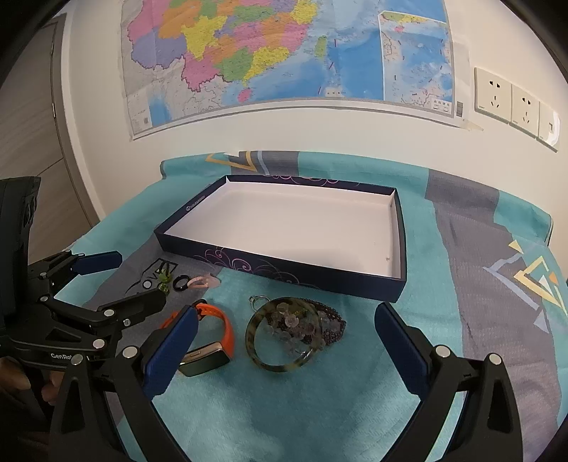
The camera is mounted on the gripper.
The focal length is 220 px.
Input: What depth does the camera see the spot at pixel (287, 220) at? A rough figure will do.
Output: 295 mm
Input: What depth does the camera see the spot at pixel (279, 341) at? A rough figure will do.
Output: 164 mm
Input: What depth does the camera see the spot at pixel (411, 183) at? A rough figure will do.
Output: 338 mm
Input: What depth does the camera see the spot at pixel (364, 420) at? A rough figure will do.
Output: 105 mm
Input: What depth does the camera see the spot at pixel (331, 122) at? A rough figure will do.
Output: 354 mm
Input: What depth does the camera see the spot at pixel (459, 282) at? A rough figure will do.
Output: 178 mm
